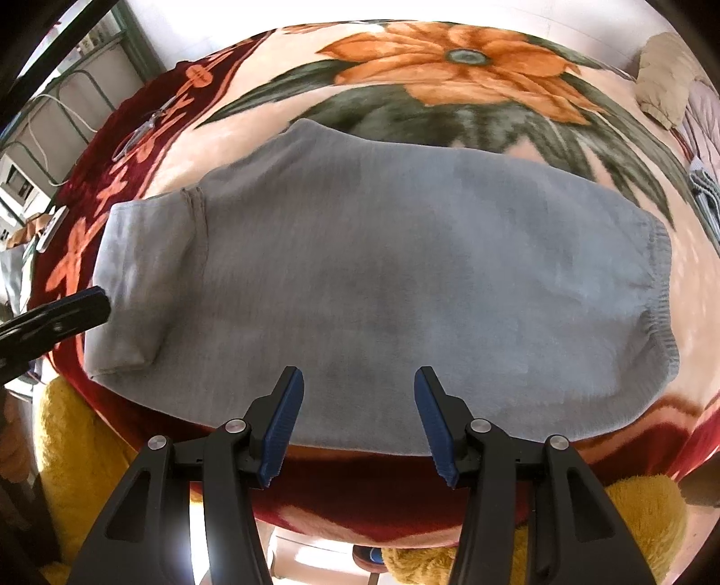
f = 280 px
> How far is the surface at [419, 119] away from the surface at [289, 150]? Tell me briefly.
Roughly 0.12 m in a straight line.
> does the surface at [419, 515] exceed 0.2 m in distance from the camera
no
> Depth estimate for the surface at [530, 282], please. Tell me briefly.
0.14 m.
